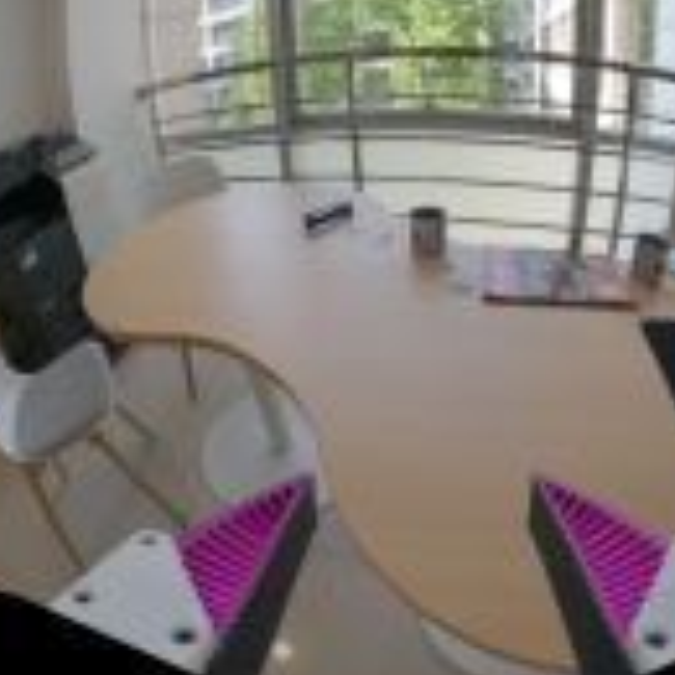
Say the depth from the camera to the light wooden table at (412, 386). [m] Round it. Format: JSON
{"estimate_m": 0.59}

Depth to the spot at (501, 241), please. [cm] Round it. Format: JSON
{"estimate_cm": 216}

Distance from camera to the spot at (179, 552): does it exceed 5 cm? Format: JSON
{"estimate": true}

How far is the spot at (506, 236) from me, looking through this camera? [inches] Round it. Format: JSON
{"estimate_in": 84}

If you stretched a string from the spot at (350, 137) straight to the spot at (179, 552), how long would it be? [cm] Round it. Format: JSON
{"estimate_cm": 224}

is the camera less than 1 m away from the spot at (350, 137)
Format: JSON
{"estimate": false}

